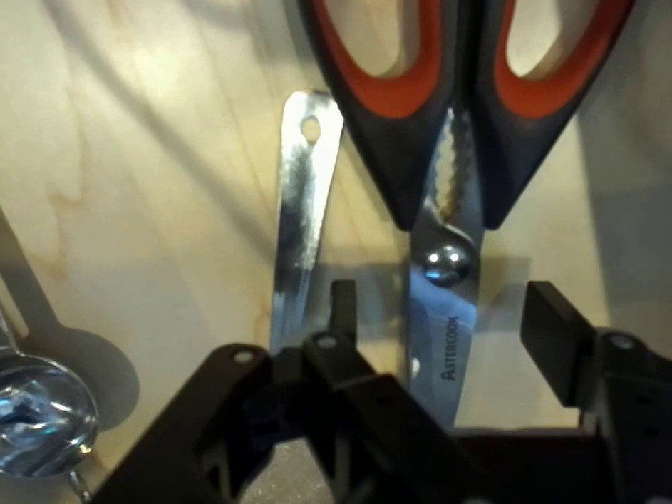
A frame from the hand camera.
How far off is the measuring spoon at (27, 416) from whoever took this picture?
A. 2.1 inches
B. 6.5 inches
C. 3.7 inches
B
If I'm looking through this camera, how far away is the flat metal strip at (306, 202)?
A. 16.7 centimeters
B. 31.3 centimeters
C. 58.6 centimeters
A
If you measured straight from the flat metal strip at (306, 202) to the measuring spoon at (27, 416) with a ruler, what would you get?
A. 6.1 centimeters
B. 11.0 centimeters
B
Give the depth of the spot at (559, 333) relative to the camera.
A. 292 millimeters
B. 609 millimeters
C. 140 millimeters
C
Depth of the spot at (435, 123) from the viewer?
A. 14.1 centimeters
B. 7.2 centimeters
A
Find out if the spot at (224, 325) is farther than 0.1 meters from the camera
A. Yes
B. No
A
